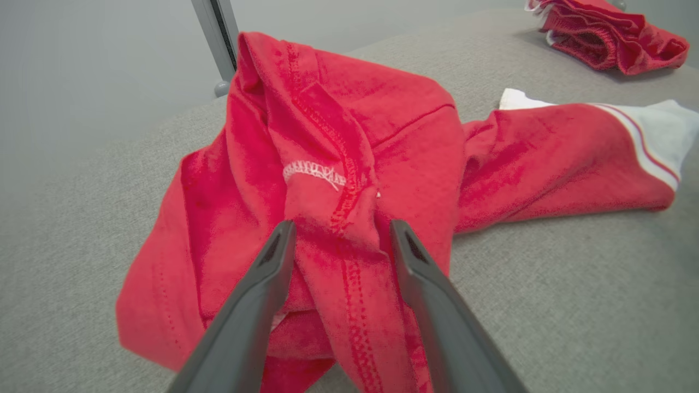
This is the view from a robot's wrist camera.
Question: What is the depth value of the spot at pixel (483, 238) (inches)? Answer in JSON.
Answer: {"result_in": 6.7}

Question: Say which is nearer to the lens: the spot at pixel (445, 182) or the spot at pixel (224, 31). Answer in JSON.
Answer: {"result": "spot at pixel (445, 182)"}

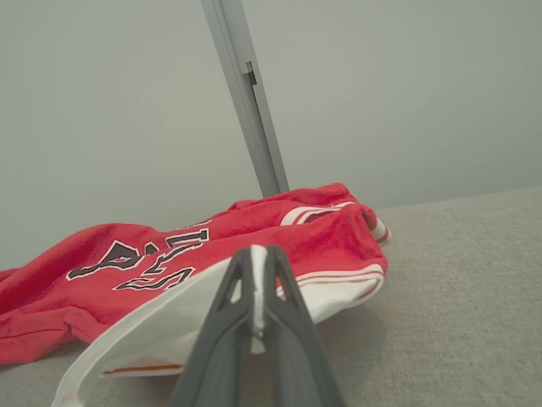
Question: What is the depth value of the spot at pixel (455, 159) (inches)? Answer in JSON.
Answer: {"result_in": 22.5}

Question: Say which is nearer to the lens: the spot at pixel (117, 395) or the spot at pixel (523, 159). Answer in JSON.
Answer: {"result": "spot at pixel (117, 395)"}

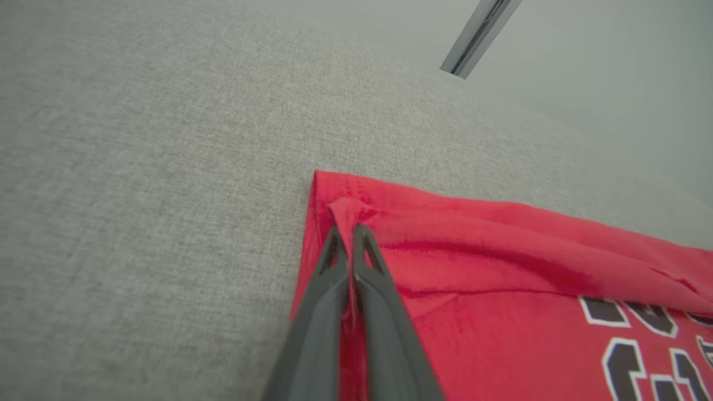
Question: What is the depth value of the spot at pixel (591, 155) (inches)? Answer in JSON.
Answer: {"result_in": 11.1}

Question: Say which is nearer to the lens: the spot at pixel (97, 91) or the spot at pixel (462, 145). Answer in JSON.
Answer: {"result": "spot at pixel (97, 91)"}

